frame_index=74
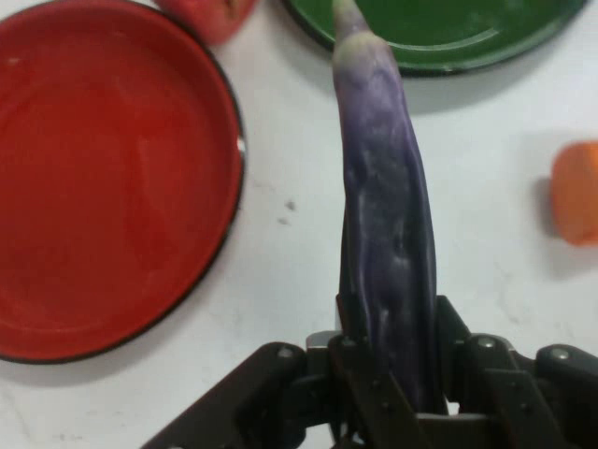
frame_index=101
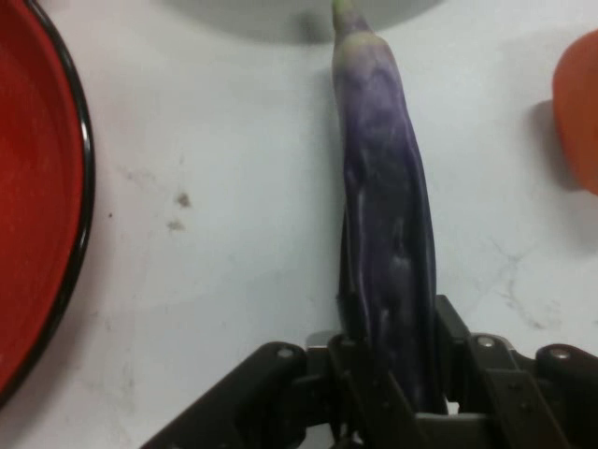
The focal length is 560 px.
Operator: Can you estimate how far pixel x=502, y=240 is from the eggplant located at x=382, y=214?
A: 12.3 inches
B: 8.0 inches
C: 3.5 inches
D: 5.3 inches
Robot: C: 3.5 inches
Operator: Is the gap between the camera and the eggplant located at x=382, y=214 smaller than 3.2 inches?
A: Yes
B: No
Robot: B: No
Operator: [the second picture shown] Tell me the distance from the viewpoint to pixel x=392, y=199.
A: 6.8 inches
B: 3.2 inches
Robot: A: 6.8 inches
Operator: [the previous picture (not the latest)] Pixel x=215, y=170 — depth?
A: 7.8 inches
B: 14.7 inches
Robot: B: 14.7 inches
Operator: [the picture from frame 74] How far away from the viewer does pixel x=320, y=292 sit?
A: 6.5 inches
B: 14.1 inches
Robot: B: 14.1 inches
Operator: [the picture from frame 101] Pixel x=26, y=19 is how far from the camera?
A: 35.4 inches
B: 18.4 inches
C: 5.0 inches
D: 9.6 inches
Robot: D: 9.6 inches
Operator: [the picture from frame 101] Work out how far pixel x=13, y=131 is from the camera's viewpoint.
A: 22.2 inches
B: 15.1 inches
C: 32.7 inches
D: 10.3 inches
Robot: D: 10.3 inches
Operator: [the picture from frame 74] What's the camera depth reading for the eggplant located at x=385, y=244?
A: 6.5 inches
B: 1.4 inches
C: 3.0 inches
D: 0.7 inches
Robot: A: 6.5 inches
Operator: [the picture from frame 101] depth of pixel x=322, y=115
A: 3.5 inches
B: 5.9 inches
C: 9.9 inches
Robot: C: 9.9 inches
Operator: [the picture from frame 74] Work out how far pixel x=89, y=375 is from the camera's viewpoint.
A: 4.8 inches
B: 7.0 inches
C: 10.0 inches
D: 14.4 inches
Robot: D: 14.4 inches
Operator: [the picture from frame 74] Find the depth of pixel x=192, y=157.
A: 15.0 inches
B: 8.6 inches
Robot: A: 15.0 inches
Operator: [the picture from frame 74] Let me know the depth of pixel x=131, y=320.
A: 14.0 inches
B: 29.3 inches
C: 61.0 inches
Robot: A: 14.0 inches
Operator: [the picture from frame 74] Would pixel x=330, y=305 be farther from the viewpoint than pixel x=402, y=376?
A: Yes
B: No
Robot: A: Yes
